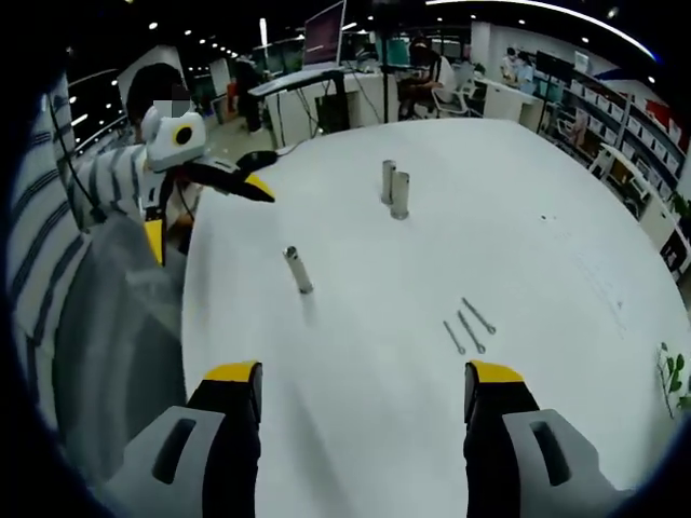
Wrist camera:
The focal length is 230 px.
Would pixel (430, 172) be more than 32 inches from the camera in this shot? No
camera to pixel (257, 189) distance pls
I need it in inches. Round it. About 10 inches
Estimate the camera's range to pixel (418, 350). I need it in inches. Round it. About 8 inches
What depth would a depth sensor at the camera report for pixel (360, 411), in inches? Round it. About 7 inches
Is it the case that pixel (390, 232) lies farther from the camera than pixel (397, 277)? Yes
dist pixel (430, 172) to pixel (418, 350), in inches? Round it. About 13 inches
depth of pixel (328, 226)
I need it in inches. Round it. About 12 inches
